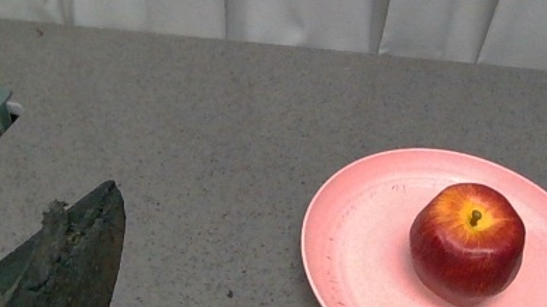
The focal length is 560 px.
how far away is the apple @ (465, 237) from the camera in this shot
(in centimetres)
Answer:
37.7 centimetres.
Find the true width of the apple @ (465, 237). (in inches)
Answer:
3.3 inches.
